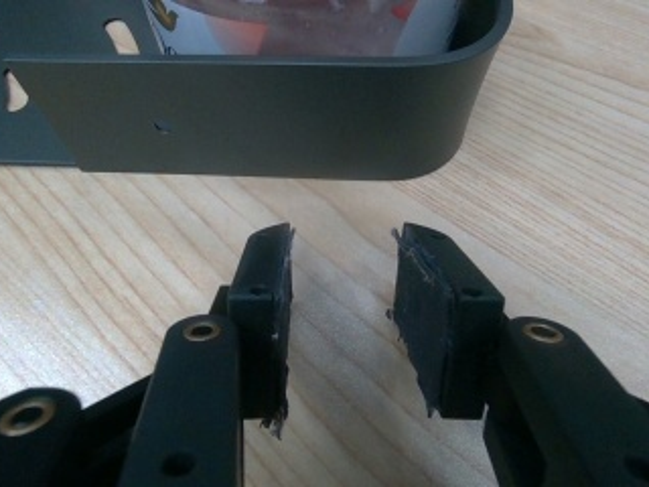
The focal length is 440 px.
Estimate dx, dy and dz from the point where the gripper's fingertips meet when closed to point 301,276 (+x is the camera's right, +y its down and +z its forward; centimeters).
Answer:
(-0.9, 0.0, 0.3)

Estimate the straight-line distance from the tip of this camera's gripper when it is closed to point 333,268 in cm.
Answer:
0.5

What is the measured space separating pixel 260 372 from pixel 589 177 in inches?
4.53

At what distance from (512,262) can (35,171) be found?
0.143 meters

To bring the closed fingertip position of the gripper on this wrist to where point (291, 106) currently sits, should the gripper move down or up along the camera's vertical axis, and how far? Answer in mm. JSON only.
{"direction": "up", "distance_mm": 42}

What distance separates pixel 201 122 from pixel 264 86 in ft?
0.070

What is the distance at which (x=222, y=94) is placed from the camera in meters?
0.103

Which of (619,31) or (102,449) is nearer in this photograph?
(102,449)

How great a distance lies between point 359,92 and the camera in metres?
0.102

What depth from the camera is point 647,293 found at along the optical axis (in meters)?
0.116

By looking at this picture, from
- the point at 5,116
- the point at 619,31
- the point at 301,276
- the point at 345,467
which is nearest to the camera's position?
the point at 345,467

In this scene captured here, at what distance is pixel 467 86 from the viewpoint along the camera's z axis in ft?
0.351

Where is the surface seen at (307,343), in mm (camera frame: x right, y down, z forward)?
(-4, 24, 107)

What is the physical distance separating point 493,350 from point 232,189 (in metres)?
0.085

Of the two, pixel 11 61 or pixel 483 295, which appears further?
pixel 11 61

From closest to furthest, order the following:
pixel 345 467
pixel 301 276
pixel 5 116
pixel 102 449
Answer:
1. pixel 102 449
2. pixel 345 467
3. pixel 301 276
4. pixel 5 116

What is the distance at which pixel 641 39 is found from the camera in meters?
0.166

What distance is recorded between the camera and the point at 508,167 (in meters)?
0.135

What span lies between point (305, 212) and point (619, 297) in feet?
0.276

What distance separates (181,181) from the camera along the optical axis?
0.130 meters

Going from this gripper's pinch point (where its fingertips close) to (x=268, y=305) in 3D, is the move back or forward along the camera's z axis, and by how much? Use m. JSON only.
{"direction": "back", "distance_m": 0.041}

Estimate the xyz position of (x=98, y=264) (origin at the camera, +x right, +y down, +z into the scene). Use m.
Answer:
(-0.062, 0.006, 0.116)

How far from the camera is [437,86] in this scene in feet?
0.336

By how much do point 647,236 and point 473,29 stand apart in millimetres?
74

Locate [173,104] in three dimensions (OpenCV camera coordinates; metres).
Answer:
(-0.037, -0.034, 0.106)

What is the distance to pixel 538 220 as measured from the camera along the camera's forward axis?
12.6 centimetres

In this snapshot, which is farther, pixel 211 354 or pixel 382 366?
pixel 382 366
